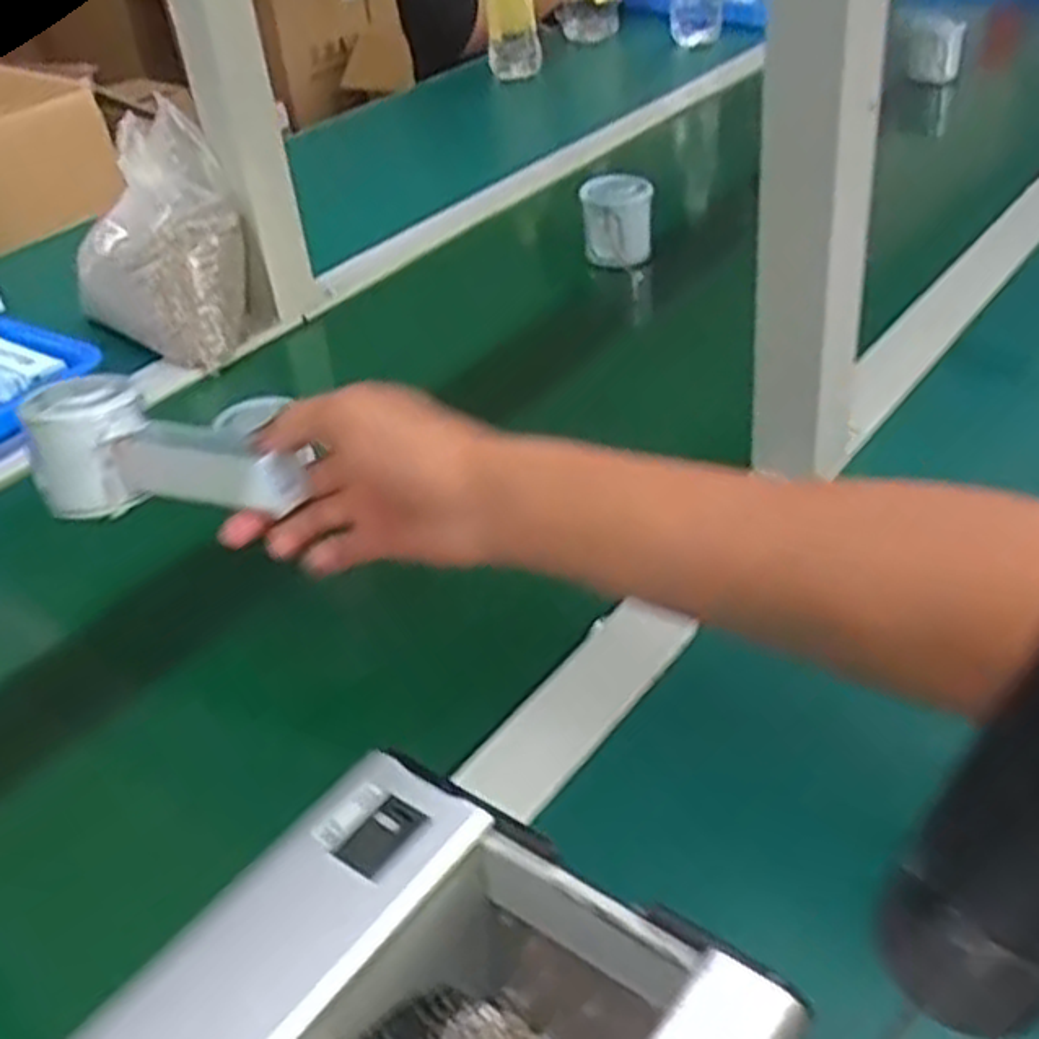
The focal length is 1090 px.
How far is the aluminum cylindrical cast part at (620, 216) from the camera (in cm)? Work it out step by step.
Endpoints: (615, 173), (615, 269)
True size ≈ 7.8 cm
Size in pixels = 269 - 173 = 96 px
Depth = focal length * true size / size in pixels = 1090 * 7.8 / 96 = 88.6 cm
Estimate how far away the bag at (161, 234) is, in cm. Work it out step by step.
Endpoints: (160, 95), (161, 357)
True size ≈ 19.1 cm
Size in pixels = sqrt((161 - 160)^2 + (357 - 95)^2) = 262 px
Depth = focal length * true size / size in pixels = 1090 * 19.1 / 262 = 79.5 cm
